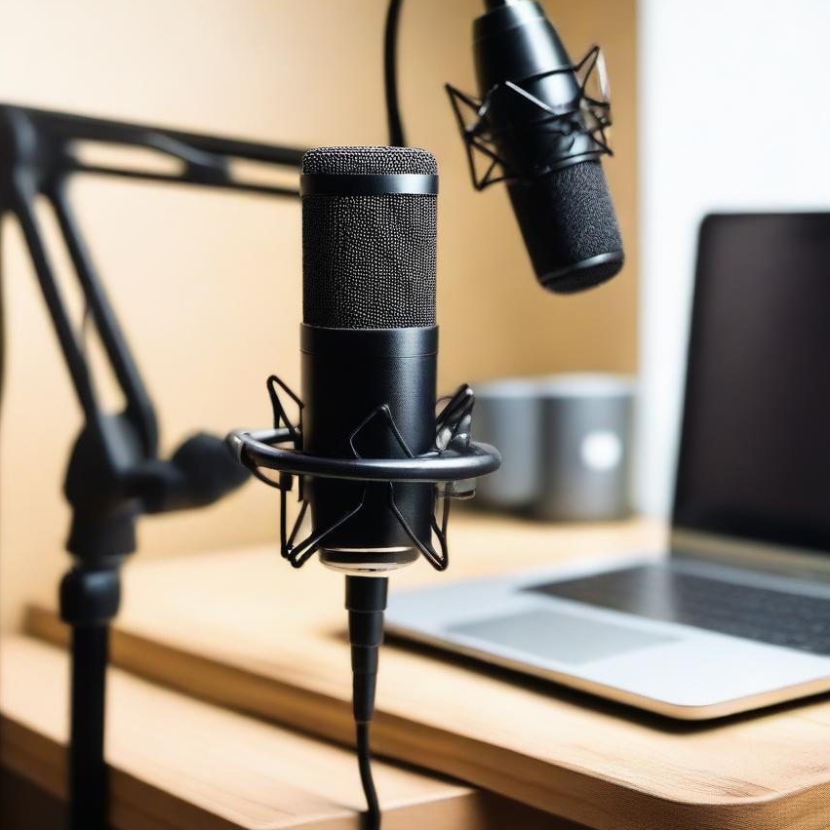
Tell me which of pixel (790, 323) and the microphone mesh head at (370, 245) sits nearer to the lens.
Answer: The microphone mesh head at (370, 245)
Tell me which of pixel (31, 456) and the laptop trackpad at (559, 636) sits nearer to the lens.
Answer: The laptop trackpad at (559, 636)
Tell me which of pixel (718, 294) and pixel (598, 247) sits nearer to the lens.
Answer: Pixel (598, 247)
